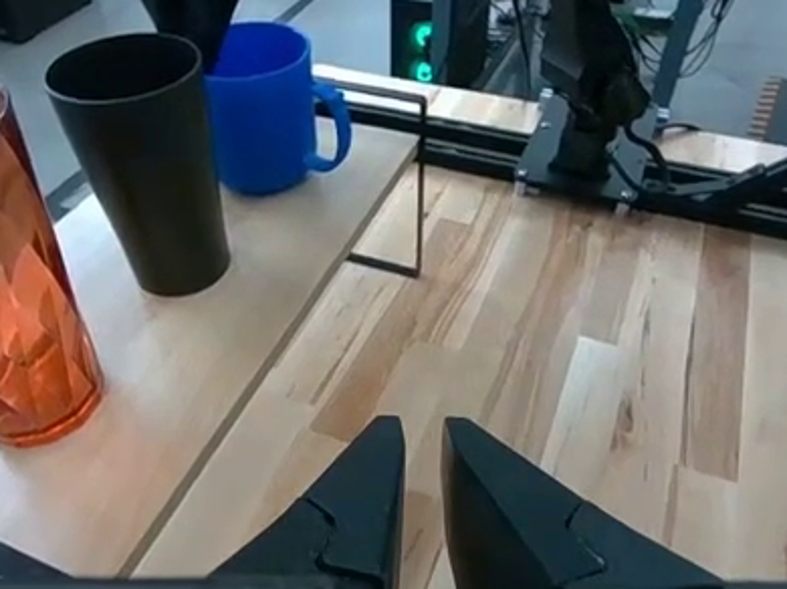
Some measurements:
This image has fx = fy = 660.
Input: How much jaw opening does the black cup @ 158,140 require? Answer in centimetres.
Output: 6.3 centimetres.
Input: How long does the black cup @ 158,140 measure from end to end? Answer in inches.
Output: 5.5 inches.
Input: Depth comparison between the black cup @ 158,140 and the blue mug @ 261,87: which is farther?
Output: The blue mug.
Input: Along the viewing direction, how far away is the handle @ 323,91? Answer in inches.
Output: 16.7 inches.
